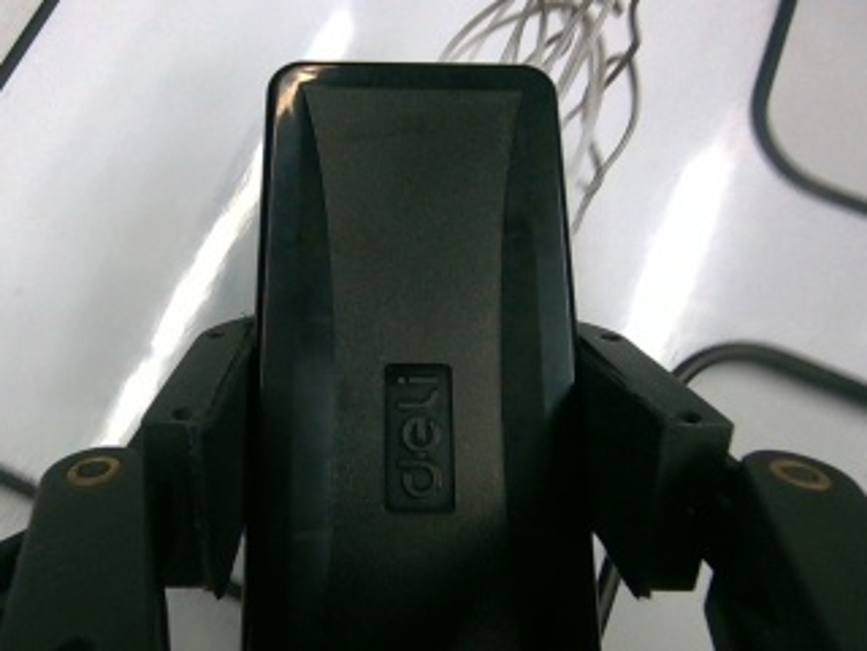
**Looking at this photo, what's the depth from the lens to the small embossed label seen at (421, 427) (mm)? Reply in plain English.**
The estimated depth of the small embossed label seen at (421, 427) from the camera is 77 millimetres.

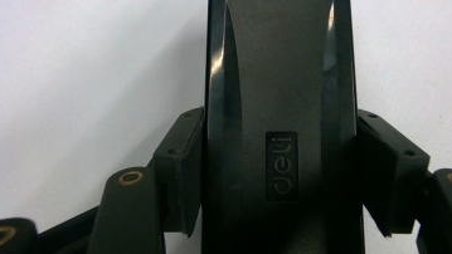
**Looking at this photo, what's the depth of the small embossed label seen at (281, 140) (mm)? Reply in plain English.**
The estimated depth of the small embossed label seen at (281, 140) from the camera is 78 millimetres.

